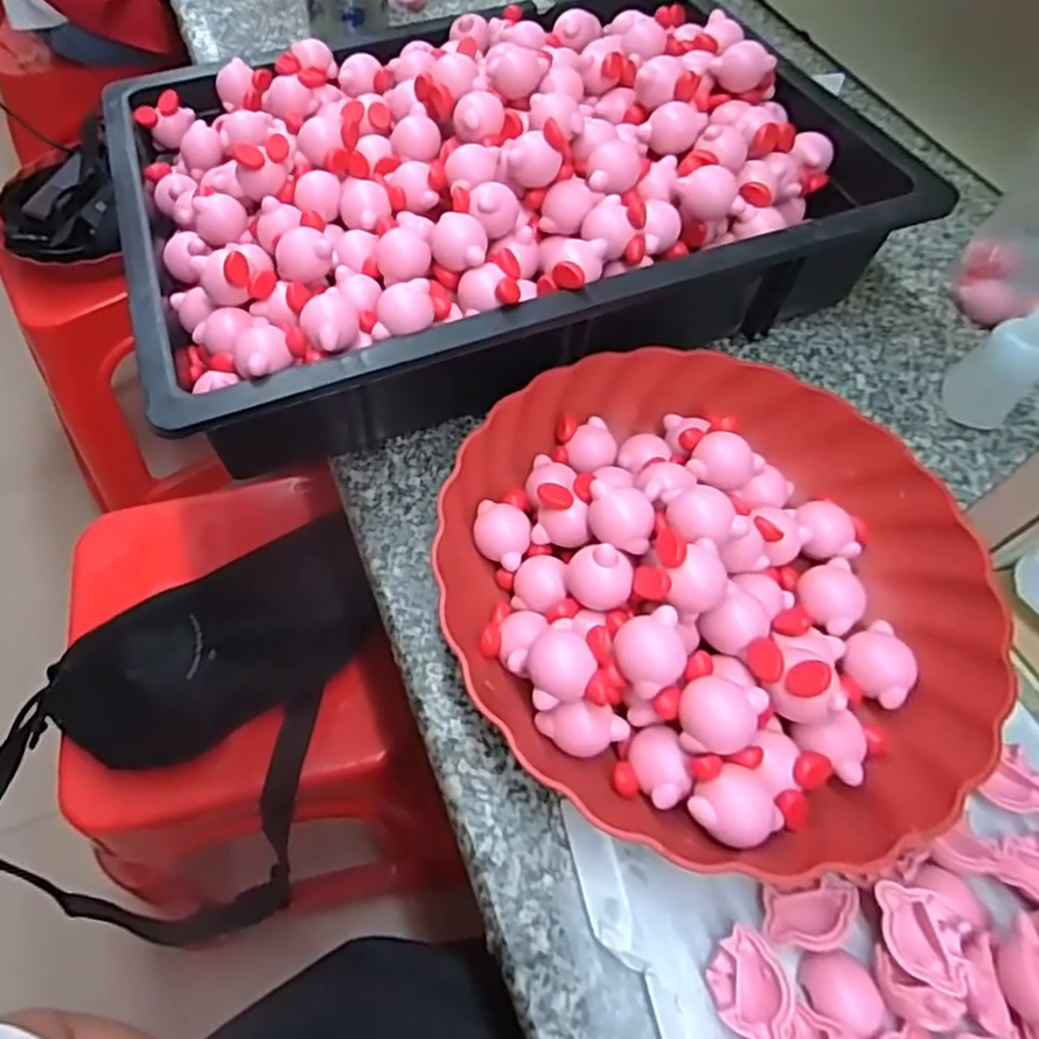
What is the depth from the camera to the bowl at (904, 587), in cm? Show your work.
Edge pixels: (439, 618), (1011, 618)
True span across the view ≈ 27.2 cm
Span in pixels = 1011 − 439 = 572 px
Focal length ≈ 730 px
Depth = focal length × true span / span in pixels = 730 × 27.2 / 572 = 34.7 cm
